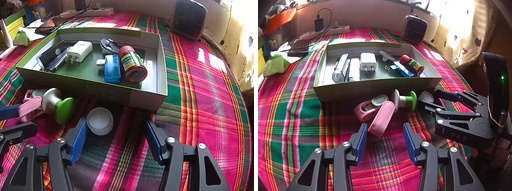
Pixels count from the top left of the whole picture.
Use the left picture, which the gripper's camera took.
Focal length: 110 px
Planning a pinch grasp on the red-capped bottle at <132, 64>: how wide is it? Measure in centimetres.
I'd estimate 2.8 cm.
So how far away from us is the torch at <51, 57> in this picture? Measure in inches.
Looks like 7.1 in.
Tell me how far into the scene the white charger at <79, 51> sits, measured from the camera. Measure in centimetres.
Roughly 17.7 cm from the viewpoint.
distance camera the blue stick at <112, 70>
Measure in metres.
It's about 0.155 m away.
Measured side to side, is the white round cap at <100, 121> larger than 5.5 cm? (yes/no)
no
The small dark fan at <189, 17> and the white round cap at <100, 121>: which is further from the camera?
My answer is the small dark fan.
